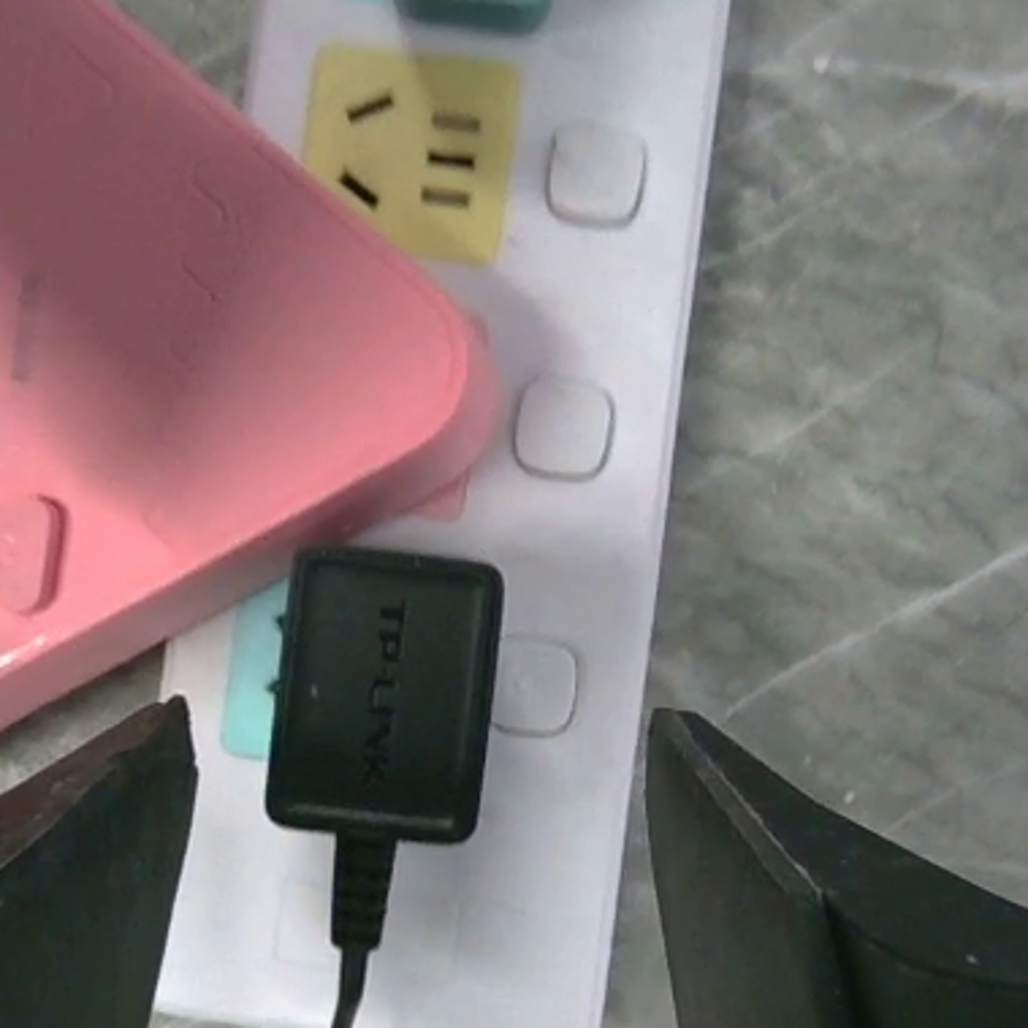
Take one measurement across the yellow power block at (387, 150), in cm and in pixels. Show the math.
Actual span ≈ 3.4 cm
Edges: (305, 141), (510, 165)
Span in pixels = √((510 - 305)² + (165 - 141)²) = 206 px
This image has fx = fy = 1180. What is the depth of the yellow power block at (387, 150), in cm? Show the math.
Distance from the camera = focal length × actual span / span in pixels = 1180 × 3.4 / 206 = 19.5 cm
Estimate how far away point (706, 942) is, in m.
0.11
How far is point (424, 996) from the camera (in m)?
0.19
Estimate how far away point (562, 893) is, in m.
0.19
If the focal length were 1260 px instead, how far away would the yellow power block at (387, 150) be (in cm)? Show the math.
Distance from the camera = focal length × actual span / span in pixels = 1260 × 3.4 / 206 = 20.8 cm
